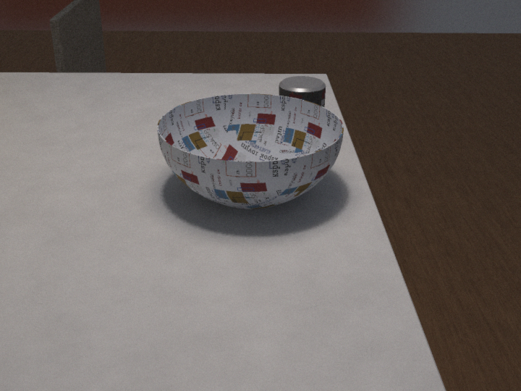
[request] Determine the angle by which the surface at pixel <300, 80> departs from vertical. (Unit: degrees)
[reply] 90
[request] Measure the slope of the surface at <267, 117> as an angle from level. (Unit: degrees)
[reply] 72
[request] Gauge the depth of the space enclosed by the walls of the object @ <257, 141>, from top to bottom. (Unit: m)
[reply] 0.094
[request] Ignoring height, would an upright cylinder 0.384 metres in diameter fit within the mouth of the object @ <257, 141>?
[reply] no
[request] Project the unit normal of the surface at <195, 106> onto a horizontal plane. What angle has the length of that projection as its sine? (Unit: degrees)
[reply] 87
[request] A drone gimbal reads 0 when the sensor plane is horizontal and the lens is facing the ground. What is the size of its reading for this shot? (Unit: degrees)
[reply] 62
